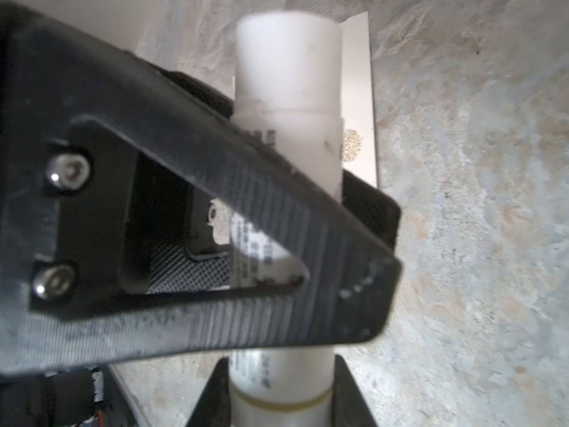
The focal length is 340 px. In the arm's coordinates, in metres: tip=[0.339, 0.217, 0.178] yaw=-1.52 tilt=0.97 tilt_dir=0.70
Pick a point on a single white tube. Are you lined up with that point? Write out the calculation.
Single white tube: at (287, 66)
Going straight down, the gripper lands at: (439, 319)
Error right in the picture ≈ 0.033 m (as if seen from straight overhead; perspective puts the point's pixel left of the landing spot)
Error up in the picture ≈ 0.062 m
Picture right, in the arm's axes = (cos(yaw), sin(yaw)) = (cos(-1.52), sin(-1.52)) = (0.051, -0.999)
Picture up, in the arm's axes = (-sin(yaw), cos(yaw)) = (0.999, 0.051)
Move = error right × picture right + error up × picture up = 0.033 × (0.051, -0.999) + 0.062 × (0.999, 0.051) = (0.064, -0.030) m
Goal = tip + move = (0.339, 0.217) + (0.064, -0.030) = (0.403, 0.187) m
Distance to move = √(0.064² + (-0.030)²) = 0.071 m
Lined up (within 0.02 m)? 0.071 ≥ 0.02, so no
